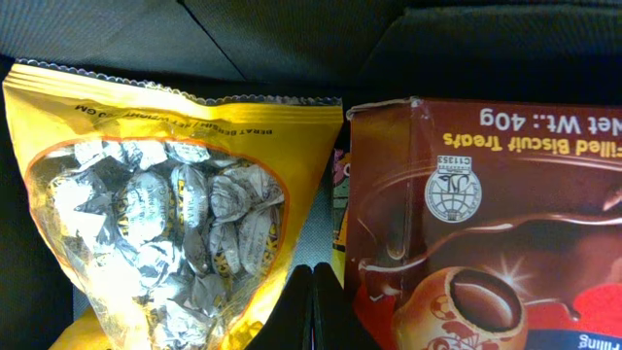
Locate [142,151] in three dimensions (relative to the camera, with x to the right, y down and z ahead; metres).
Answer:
(-0.054, -0.007, 0.102)

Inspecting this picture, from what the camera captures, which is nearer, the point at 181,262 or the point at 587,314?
the point at 587,314

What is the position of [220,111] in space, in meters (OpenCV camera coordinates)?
(-0.030, -0.021, 0.108)

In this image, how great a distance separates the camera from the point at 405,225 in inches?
2.89

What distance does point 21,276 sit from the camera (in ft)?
0.348

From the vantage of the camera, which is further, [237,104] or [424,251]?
[237,104]

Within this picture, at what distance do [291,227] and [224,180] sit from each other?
0.028 metres

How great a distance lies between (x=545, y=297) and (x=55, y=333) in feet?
0.543

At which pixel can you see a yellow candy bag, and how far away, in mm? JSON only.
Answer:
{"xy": [166, 205], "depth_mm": 102}

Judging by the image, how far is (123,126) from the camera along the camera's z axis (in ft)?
0.332

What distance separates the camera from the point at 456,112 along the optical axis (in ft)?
0.232

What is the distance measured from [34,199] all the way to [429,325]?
0.118 meters

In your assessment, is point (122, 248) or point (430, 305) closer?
point (430, 305)

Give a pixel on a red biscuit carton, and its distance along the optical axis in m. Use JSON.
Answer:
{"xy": [476, 214], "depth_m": 0.070}

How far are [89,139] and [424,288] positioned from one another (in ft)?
0.347

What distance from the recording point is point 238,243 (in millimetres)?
105

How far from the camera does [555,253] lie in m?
0.068

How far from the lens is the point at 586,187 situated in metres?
0.068

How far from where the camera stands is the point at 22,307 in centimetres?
10.8
